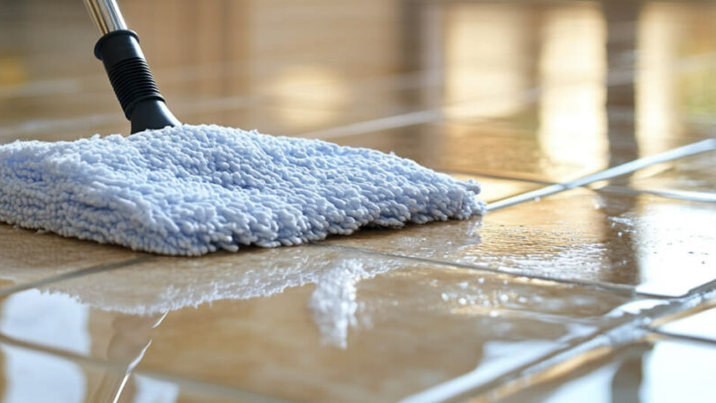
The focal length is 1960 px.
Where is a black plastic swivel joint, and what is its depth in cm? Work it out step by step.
Location: (134, 82)
Endpoints: (109, 33), (157, 129)
Apparent size = √((157 − 109)² + (129 − 33)²) = 107 px
Physical size ≈ 7.3 cm
Depth = focal length × physical size ÷ apparent size = 1960 × 7.3 ÷ 107 = 133.7 cm
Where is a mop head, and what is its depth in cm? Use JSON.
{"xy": [191, 189], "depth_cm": 118.7}
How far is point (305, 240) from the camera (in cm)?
117.7
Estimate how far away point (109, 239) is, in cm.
116.7
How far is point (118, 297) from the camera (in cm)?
106.7
